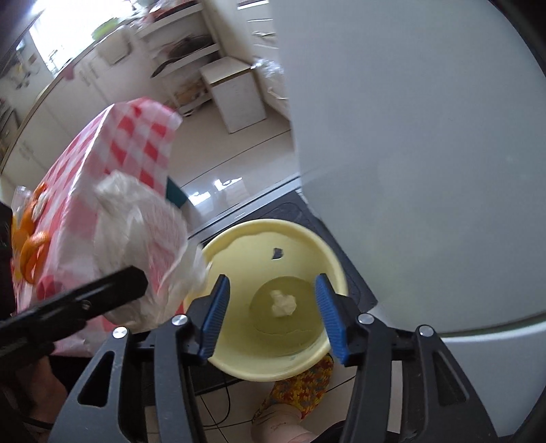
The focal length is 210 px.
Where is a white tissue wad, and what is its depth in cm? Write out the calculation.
Position in the image: (282, 304)
Endpoints: (272, 304), (296, 301)
Size in the image = √((296 − 272)² + (304 − 301)²) = 24 px
Actual size ≈ 5.3 cm
Depth = focal length × actual size / size in the image = 210 × 5.3 / 24 = 46.4 cm
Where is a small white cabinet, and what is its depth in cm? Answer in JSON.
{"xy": [236, 92], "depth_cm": 68.9}
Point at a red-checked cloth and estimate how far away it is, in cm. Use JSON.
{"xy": [112, 153], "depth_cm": 30.5}
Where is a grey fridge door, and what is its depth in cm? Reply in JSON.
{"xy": [426, 153], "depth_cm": 11.7}
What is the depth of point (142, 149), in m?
0.442
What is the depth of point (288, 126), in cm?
77.7
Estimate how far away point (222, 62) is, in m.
0.740
